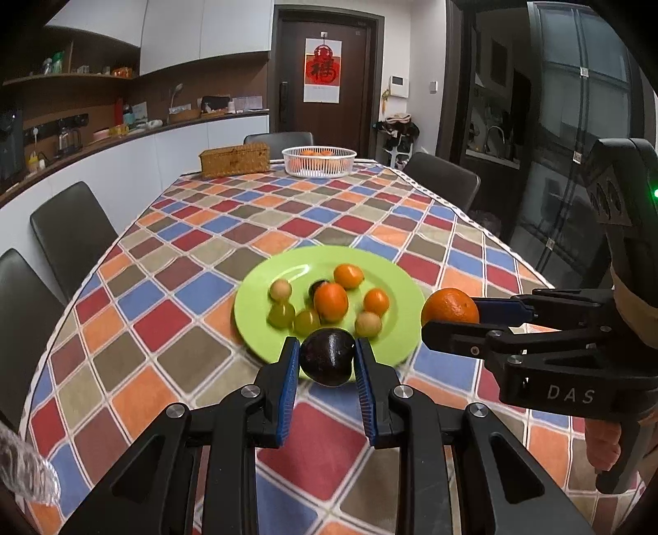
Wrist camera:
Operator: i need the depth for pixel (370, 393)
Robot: 7.9 centimetres
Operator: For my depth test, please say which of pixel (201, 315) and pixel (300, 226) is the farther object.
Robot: pixel (300, 226)
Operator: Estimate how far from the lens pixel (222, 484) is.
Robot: 3.8 centimetres
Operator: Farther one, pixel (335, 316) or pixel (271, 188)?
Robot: pixel (271, 188)
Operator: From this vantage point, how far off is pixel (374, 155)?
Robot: 220.7 centimetres
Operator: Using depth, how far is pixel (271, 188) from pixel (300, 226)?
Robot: 26.6 centimetres
